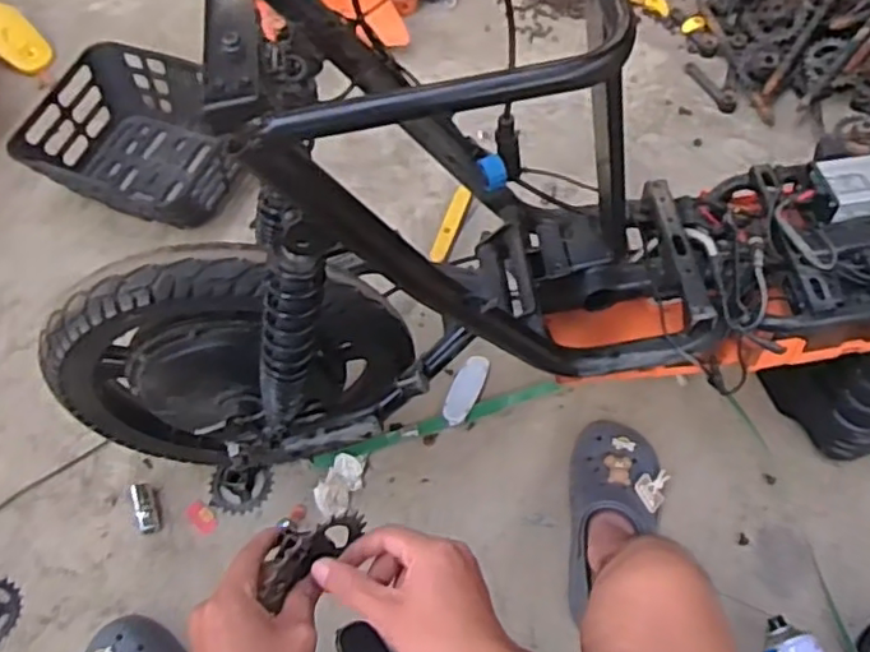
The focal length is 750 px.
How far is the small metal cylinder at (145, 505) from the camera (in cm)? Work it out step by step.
Edge pixels: (140, 483), (152, 534)
Real size: about 7.0 cm
Size in pixels = sqrt((152 - 140)^2 + (534 - 483)^2) = 52 px
Depth = focal length * real size / size in pixels = 750 * 7.0 / 52 = 101.0 cm
